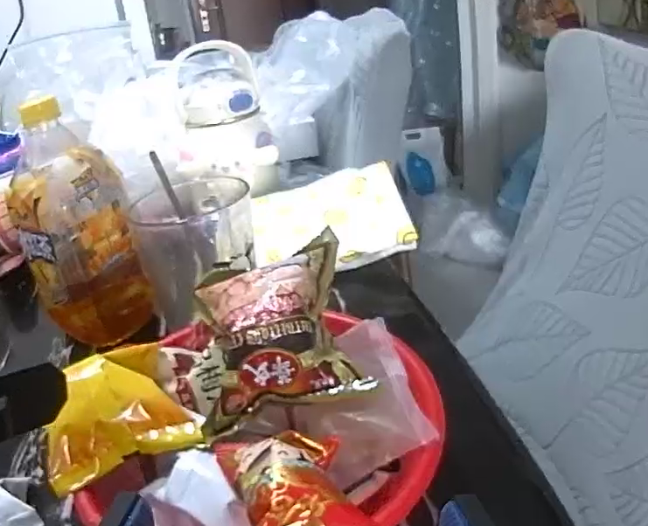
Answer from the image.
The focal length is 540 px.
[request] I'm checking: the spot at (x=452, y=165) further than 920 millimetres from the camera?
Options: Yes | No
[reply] Yes
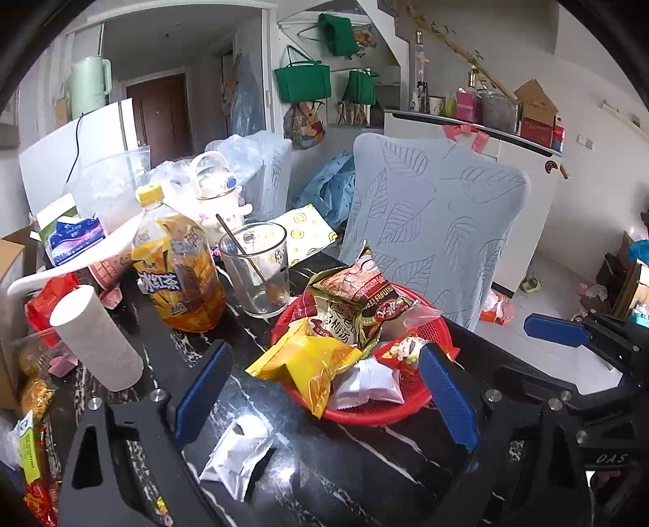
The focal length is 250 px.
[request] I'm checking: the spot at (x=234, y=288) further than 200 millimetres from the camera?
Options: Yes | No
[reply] Yes
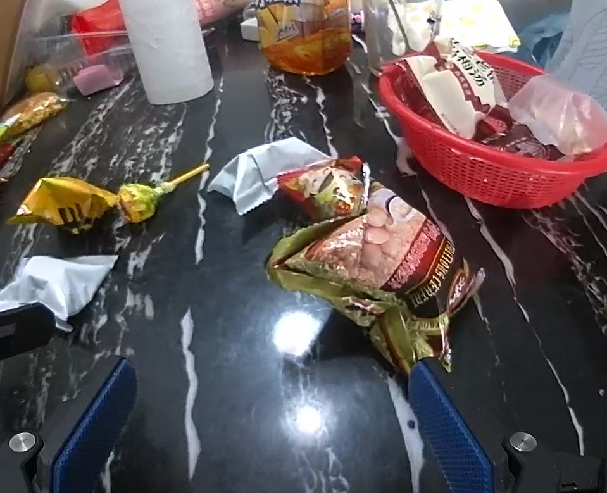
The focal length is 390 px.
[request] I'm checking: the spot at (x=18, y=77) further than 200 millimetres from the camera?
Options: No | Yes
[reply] Yes
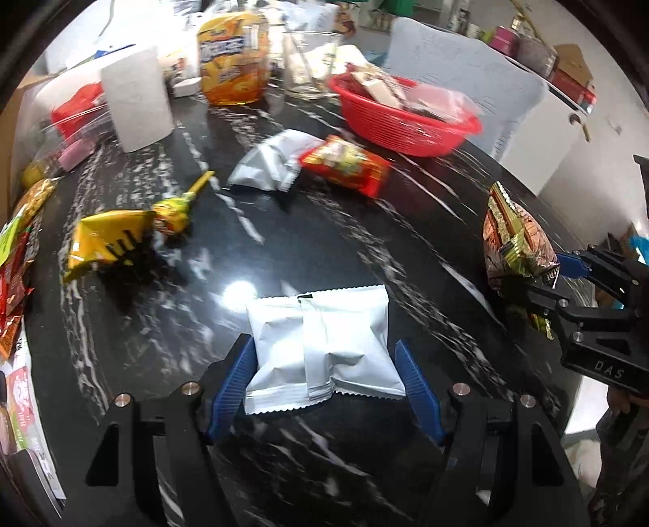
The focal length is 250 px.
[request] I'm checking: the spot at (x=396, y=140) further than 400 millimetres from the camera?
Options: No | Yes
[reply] No
